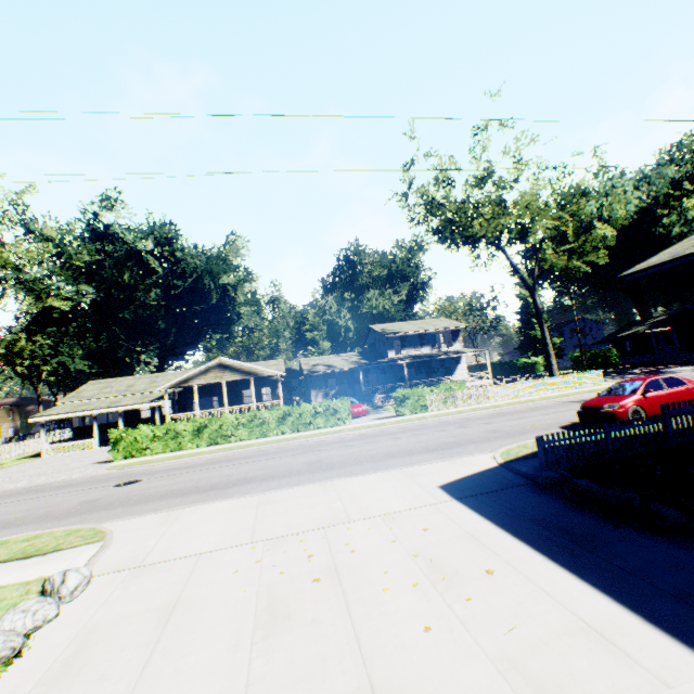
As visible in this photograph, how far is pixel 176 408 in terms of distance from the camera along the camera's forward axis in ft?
109

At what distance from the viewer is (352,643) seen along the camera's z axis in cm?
407

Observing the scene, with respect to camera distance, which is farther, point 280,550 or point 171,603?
point 280,550

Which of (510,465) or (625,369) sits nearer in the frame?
(510,465)

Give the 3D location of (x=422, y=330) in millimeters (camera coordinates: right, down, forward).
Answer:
(9332, -2081, 42969)

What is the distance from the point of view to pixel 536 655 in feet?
11.8

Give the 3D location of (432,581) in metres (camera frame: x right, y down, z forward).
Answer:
(1.24, 3.42, 5.05)

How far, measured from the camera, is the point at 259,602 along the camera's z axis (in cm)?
511

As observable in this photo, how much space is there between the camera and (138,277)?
5497 cm

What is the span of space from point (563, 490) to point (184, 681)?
7333mm

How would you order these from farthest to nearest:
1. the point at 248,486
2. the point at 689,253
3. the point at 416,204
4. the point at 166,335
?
the point at 166,335 > the point at 416,204 > the point at 248,486 > the point at 689,253

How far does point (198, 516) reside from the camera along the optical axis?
9070 mm

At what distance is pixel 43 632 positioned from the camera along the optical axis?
5.05 metres

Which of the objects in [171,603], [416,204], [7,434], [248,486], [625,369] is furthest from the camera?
[7,434]

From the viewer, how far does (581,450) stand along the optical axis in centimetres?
900

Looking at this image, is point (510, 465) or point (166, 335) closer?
point (510, 465)

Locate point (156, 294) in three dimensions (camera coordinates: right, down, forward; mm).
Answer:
(-32015, -8847, 58375)

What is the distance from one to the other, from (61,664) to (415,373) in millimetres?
40944

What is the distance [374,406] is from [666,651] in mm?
33694

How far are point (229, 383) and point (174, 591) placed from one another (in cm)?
3263

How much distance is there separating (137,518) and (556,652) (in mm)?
10134

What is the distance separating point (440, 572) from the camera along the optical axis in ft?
17.3

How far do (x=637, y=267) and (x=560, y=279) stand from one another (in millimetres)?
81261
